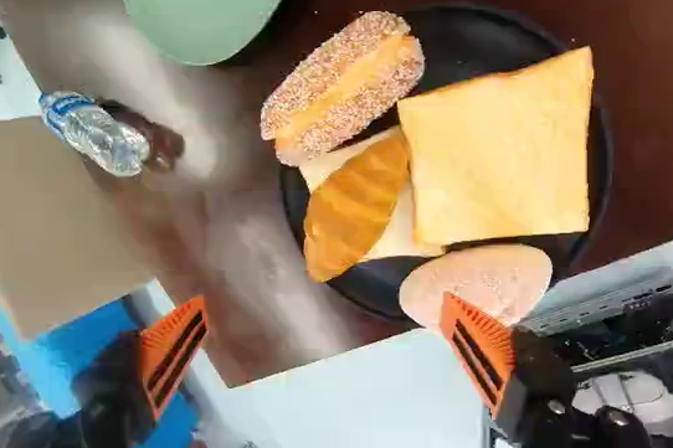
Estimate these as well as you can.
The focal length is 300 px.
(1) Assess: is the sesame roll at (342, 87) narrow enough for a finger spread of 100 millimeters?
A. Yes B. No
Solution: A
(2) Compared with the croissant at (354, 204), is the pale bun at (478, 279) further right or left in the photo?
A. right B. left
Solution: A
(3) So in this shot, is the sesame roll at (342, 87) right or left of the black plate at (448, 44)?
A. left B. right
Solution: A
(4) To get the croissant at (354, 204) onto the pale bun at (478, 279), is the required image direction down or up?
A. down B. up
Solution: A
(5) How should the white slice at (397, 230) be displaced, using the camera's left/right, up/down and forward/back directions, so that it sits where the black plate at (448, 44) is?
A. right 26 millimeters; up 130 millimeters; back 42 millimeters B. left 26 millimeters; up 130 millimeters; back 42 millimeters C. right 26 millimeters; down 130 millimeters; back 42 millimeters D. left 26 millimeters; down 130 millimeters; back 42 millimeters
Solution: A
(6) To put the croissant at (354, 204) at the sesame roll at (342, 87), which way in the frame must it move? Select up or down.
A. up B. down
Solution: A
